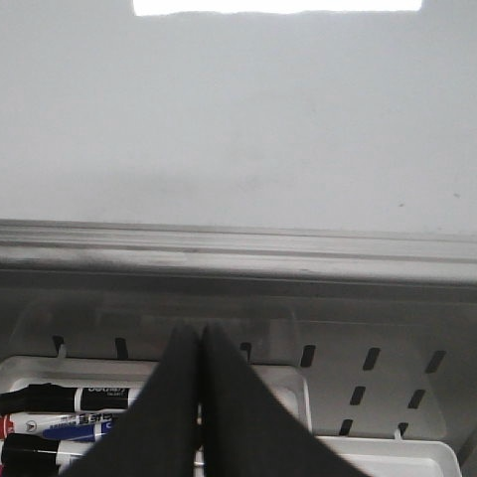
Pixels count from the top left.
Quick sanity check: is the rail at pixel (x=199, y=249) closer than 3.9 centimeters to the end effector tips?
No
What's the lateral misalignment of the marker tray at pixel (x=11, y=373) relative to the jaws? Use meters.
Left by 0.125 meters
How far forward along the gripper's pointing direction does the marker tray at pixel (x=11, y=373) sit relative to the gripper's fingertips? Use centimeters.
17.4 centimeters
